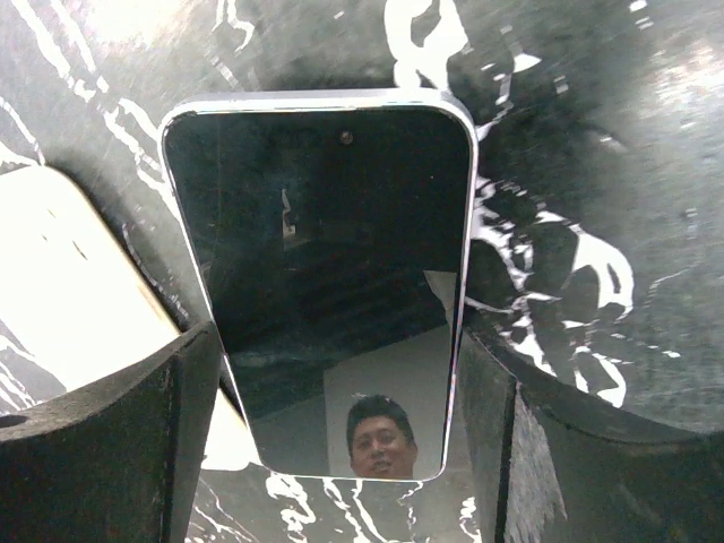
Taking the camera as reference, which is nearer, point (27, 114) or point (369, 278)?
point (369, 278)

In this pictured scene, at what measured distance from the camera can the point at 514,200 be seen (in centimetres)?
12.4

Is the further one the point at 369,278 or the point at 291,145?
the point at 369,278

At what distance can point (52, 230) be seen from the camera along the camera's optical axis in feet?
0.586

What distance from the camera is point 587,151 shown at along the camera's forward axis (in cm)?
11.2

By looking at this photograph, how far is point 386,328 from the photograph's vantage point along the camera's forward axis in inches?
5.41

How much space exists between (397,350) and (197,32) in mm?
99

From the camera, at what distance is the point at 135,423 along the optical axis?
8.9 cm

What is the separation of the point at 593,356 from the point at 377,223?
8.1cm

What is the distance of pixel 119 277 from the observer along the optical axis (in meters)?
0.185

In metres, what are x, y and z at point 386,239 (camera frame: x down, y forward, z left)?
(-0.008, 0.120, -0.006)

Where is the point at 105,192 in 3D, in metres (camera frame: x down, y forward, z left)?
(-0.026, 0.162, 0.085)

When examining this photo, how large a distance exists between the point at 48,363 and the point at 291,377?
0.159m

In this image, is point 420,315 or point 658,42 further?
point 420,315

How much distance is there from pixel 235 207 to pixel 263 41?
0.133ft

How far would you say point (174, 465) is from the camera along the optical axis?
107 millimetres

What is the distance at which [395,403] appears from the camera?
15.8cm

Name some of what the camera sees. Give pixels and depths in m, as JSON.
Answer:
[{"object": "phone", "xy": [320, 284], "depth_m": 0.130}, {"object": "cream case", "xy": [43, 273], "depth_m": 0.197}]
